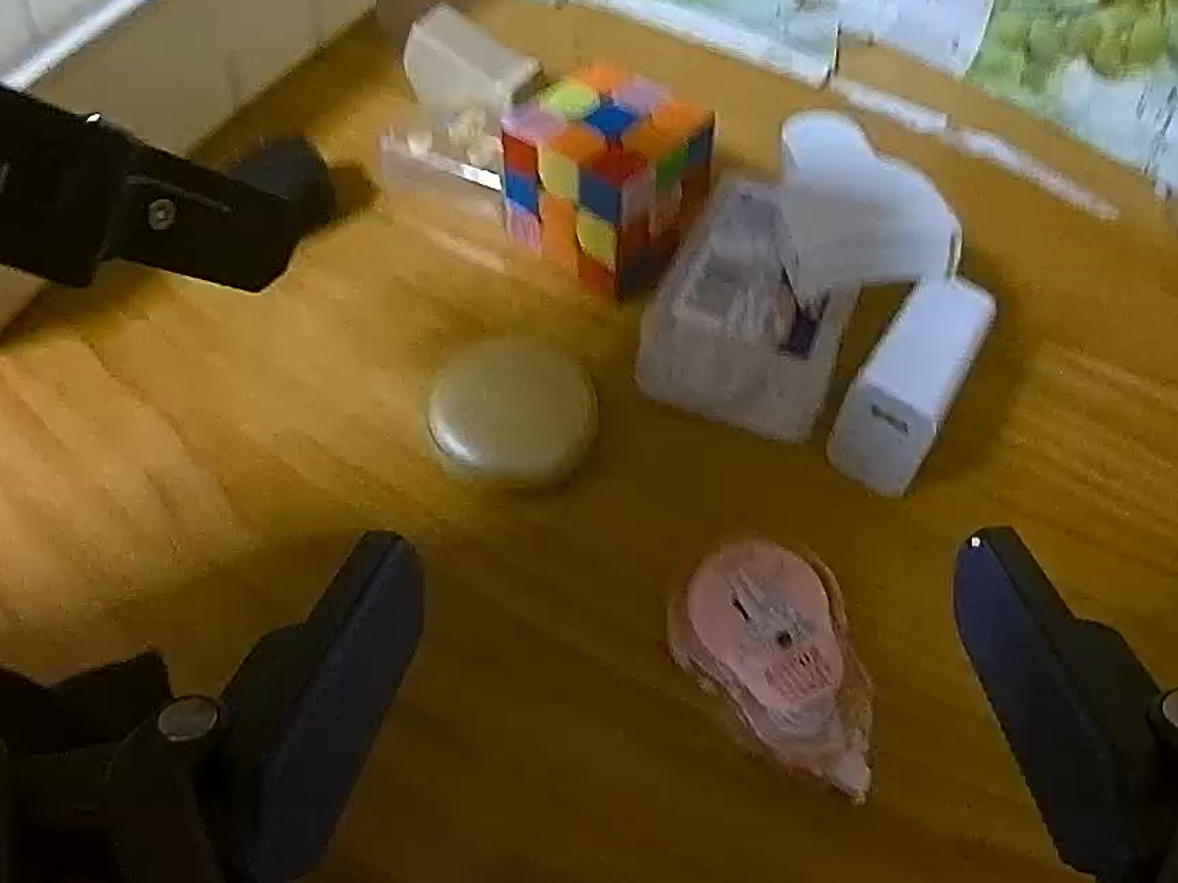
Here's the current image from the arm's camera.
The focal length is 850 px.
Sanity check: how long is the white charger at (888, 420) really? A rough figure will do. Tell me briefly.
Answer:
Probably 7cm.
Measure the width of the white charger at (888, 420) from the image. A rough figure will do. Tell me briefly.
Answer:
I'd estimate 3cm.
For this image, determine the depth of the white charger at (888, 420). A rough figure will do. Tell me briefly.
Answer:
Somewhere near 23cm.
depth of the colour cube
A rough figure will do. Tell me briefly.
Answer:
About 27cm.
